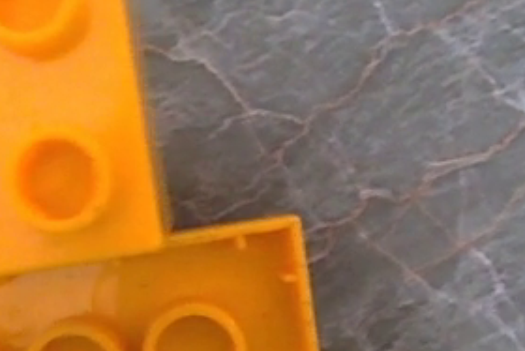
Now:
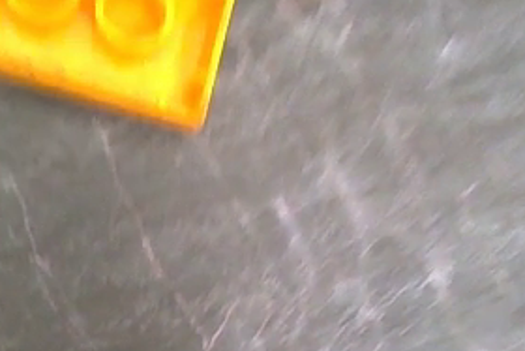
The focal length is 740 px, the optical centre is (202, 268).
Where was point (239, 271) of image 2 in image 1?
out of view
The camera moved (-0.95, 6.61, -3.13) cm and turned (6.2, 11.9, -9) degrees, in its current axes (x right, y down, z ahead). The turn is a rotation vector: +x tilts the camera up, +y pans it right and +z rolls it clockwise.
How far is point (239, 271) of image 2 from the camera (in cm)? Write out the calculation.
In image 1: out of view, so can't triangulate
Depth by eye ≈ 14.1 cm
